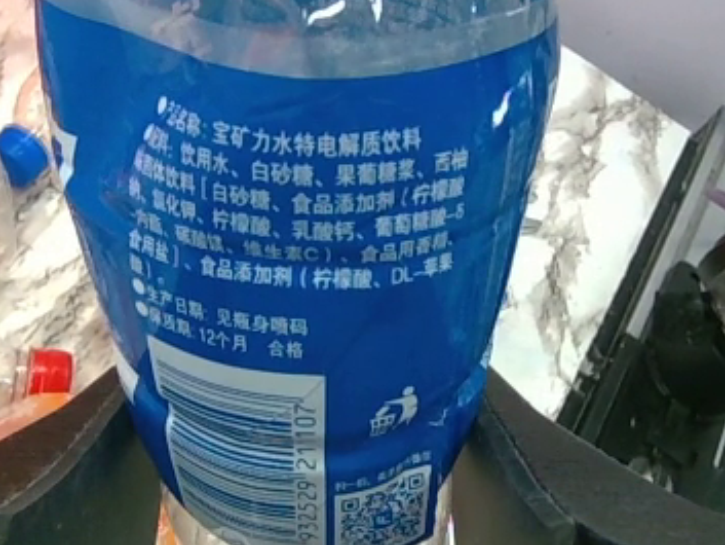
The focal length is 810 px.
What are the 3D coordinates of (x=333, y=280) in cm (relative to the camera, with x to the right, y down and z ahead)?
(-0.3, 0.1, 7.9)

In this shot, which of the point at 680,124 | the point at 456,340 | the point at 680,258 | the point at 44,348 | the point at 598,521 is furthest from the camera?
the point at 680,124

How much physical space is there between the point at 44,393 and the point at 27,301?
0.09m

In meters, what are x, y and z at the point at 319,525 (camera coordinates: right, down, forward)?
(-0.006, 0.033, 0.105)

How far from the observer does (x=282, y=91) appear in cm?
6.8

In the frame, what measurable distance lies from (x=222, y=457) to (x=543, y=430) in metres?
0.04

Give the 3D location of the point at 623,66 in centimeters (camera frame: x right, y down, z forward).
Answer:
(24.0, -18.9, 74.3)

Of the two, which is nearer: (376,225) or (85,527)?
(376,225)

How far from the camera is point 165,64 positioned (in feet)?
0.23

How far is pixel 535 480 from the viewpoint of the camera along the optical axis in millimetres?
87

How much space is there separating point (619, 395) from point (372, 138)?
474 mm

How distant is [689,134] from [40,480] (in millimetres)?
708

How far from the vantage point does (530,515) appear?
3.15 inches

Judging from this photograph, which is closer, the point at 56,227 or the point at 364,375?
the point at 364,375

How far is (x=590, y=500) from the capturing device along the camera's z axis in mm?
79

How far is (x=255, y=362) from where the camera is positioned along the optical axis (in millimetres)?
86

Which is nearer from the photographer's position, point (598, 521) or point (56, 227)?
point (598, 521)

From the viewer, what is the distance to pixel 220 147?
7.2cm

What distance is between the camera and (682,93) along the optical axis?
735mm

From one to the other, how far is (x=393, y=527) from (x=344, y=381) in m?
0.03

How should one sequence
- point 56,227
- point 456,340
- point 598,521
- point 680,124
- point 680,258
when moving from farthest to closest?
point 680,124, point 680,258, point 56,227, point 456,340, point 598,521

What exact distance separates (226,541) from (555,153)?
1.828ft

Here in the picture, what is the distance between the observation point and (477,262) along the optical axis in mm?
85
